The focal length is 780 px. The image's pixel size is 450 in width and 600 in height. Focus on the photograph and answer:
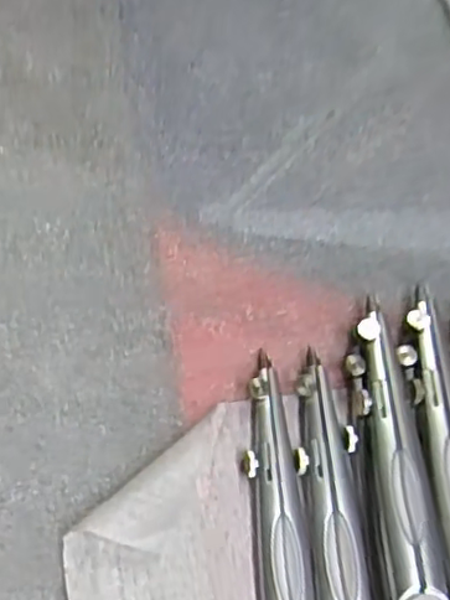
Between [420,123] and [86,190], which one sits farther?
[420,123]

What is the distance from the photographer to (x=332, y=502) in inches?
9.08

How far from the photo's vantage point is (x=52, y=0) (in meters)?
0.288

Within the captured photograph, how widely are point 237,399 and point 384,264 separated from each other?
0.069 metres

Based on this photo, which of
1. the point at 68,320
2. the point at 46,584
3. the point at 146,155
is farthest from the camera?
the point at 146,155

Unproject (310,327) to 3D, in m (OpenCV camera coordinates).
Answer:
(0.027, 0.009, 0.255)

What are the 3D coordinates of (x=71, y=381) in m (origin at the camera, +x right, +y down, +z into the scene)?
(-0.045, 0.024, 0.223)

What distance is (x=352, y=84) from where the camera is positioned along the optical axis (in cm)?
29.0

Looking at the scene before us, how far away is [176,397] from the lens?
9.25 inches

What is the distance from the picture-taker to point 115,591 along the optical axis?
20.2cm

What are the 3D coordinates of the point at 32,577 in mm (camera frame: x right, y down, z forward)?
(-51, 73, 197)

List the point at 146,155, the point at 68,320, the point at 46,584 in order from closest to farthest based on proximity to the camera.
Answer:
the point at 46,584 < the point at 68,320 < the point at 146,155

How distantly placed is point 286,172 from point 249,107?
0.028m

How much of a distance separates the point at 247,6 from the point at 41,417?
17.4 centimetres

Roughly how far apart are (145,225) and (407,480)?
113mm

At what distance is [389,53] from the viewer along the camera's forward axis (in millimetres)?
296

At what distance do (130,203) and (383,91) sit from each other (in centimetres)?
10.3

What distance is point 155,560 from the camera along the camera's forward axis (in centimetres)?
20.9

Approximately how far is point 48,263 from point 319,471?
0.342ft

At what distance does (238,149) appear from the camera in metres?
0.277

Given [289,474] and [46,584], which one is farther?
[289,474]

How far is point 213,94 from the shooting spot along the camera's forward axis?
283mm

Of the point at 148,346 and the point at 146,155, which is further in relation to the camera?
the point at 146,155
